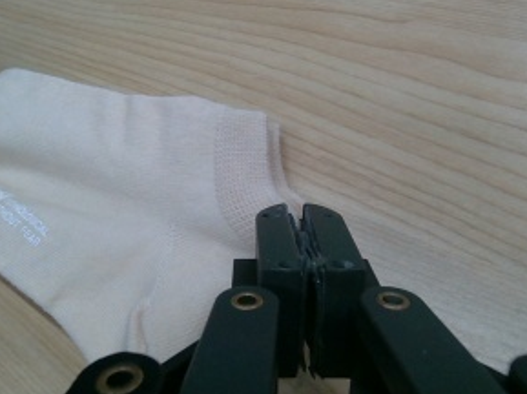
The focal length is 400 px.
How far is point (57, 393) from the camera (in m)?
0.116
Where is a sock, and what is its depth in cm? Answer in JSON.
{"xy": [99, 186], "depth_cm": 13.4}
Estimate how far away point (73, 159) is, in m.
0.142
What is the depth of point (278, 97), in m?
0.154
